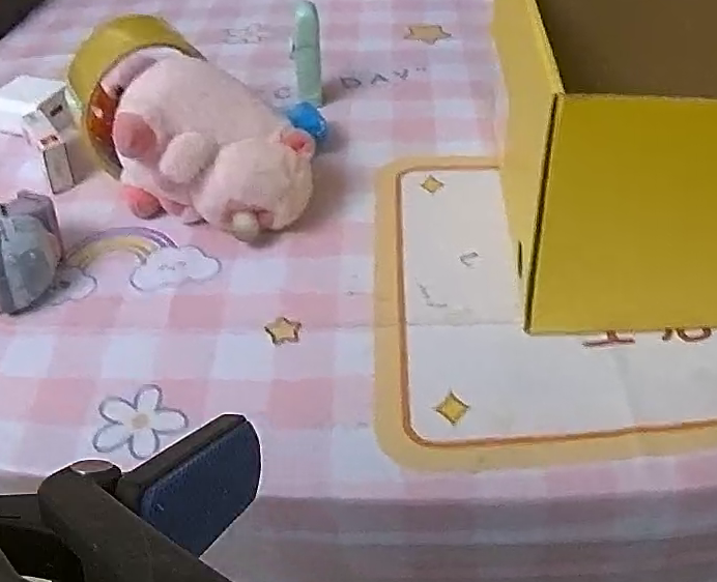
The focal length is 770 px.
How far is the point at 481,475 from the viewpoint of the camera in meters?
0.29

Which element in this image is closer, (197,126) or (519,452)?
(519,452)

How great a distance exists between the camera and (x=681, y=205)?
289mm

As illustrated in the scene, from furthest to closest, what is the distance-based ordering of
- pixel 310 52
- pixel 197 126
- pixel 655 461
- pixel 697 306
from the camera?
pixel 310 52 → pixel 197 126 → pixel 697 306 → pixel 655 461

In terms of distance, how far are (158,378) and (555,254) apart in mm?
180

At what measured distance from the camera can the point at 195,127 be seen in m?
0.37

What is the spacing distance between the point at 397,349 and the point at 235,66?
12.19 inches

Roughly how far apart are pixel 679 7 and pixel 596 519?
331 mm

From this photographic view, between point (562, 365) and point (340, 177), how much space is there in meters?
0.18

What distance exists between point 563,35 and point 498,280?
190 mm

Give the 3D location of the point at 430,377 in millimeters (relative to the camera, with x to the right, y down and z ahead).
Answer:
(30, 37, 328)

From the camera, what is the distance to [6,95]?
1.603 feet

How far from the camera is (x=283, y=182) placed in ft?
1.24

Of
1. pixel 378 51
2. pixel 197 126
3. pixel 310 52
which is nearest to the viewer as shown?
pixel 197 126

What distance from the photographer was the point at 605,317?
333mm

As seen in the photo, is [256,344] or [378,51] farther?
[378,51]

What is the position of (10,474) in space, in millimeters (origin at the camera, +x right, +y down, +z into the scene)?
(-149, 78, 298)

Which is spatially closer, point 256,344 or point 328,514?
point 328,514

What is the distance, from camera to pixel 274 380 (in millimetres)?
331

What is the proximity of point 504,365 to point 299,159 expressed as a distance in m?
0.14

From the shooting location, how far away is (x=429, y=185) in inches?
17.03

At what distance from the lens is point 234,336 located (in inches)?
13.86

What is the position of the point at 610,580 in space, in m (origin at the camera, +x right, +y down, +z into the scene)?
(0.103, 0.126, 0.303)
